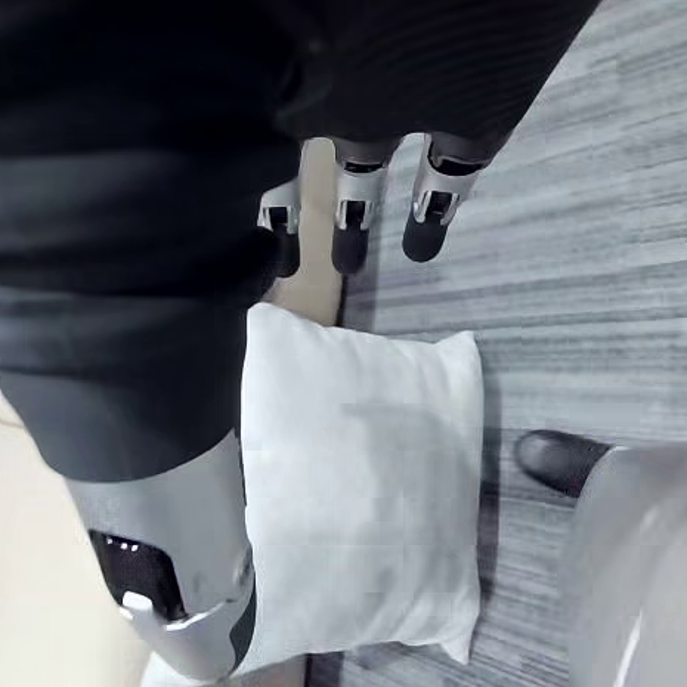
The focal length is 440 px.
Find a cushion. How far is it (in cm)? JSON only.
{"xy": [362, 439], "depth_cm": 49.9}
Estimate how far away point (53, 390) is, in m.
0.055
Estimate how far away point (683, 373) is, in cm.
50.4
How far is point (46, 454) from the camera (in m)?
0.063
